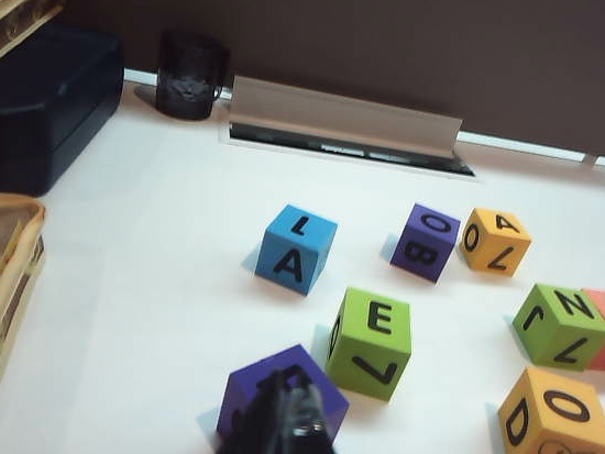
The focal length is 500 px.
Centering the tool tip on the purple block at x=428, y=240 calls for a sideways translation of nine centimetres to the right.
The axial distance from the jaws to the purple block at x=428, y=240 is thirty-three centimetres.
